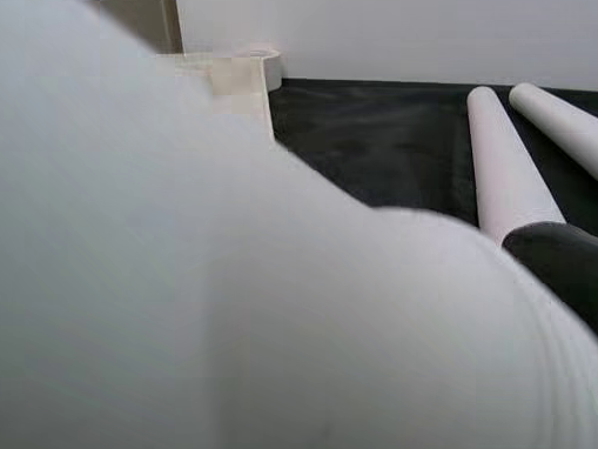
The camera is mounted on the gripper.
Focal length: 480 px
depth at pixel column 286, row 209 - 2.5 inches
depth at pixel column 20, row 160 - 2.0 inches
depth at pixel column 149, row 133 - 2.4 inches
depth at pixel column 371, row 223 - 2.8 inches
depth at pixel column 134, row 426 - 2.0 inches
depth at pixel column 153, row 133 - 2.4 inches
